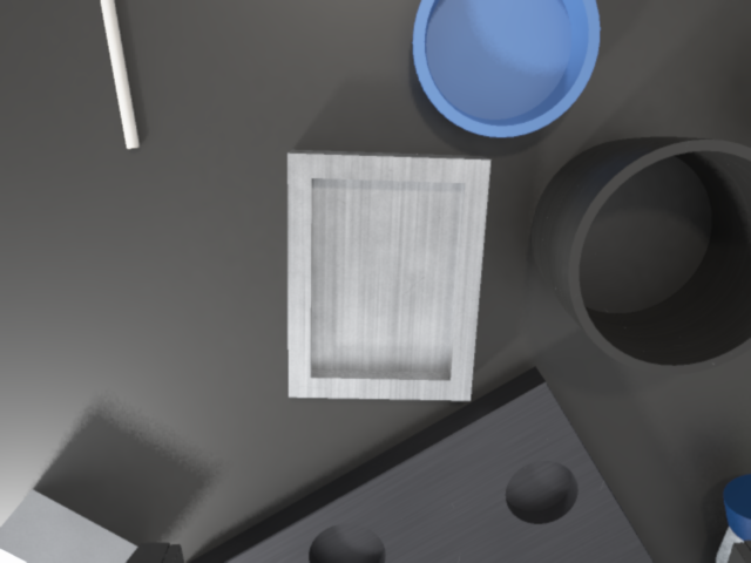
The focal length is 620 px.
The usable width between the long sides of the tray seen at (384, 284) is 5.4 centimeters.
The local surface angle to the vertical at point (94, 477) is 90°.
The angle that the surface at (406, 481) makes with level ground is 0°.
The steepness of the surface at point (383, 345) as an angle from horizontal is 0°.
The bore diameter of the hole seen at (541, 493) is 3.0 centimeters.
